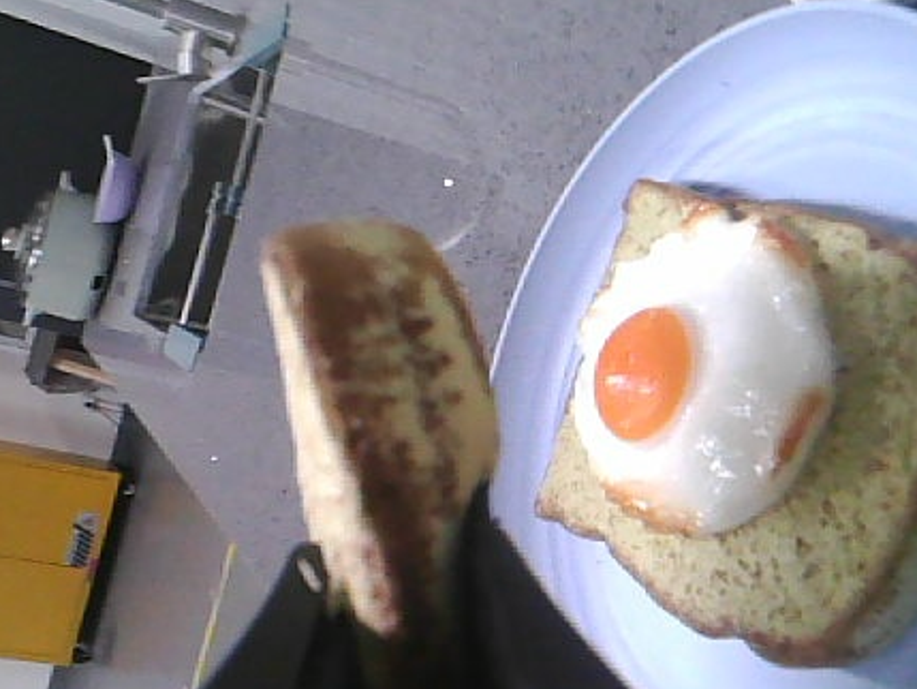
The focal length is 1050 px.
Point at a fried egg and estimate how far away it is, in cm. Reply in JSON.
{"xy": [702, 401], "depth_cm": 26.3}
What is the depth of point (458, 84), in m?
0.559
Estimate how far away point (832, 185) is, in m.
0.275
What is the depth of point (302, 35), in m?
0.922
